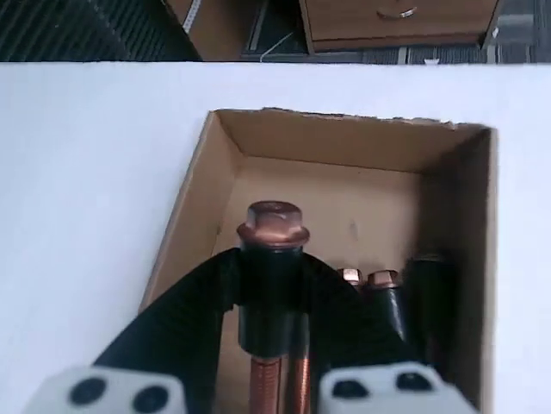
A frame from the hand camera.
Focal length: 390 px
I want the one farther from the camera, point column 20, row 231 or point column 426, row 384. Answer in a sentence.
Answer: Seen from the camera, of point column 20, row 231 and point column 426, row 384 the further one is point column 20, row 231.
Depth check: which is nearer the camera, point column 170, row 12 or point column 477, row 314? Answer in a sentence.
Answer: Of point column 170, row 12 and point column 477, row 314, nearest the camera position is point column 477, row 314.
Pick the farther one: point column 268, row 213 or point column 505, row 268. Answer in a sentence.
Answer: Between point column 505, row 268 and point column 268, row 213, the one that lies farther from the camera is point column 505, row 268.
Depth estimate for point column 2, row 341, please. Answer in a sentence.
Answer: Relative to the camera, point column 2, row 341 sits at a depth of 25.9cm.
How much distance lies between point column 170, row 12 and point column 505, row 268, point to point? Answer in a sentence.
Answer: The segment joining point column 170, row 12 and point column 505, row 268 has a length of 98.2cm.
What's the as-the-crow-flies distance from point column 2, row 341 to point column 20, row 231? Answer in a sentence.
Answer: The vector from point column 2, row 341 to point column 20, row 231 has a length of 8.1cm.
